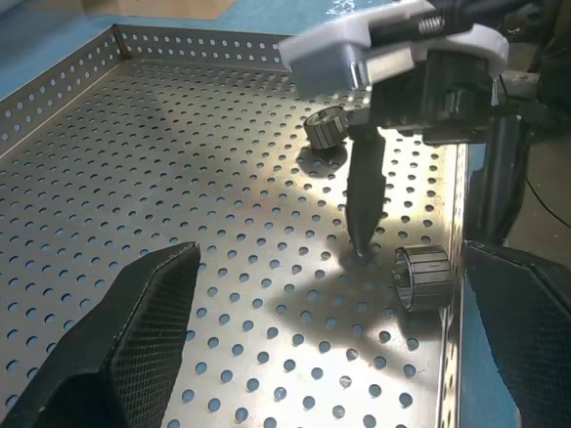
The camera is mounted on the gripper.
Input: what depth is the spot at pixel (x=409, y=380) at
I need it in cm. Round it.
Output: Depth: 19 cm.
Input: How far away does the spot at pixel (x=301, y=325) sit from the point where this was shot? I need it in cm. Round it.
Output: Roughly 22 cm.
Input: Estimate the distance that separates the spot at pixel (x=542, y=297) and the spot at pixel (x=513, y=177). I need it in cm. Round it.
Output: About 11 cm apart.
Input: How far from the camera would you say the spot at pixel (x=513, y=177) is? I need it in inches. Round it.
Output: The spot at pixel (x=513, y=177) sits about 6 in away.
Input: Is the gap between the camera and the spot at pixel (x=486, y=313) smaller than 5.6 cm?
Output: No
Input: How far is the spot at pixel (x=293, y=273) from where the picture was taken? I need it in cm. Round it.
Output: 24 cm, roughly.
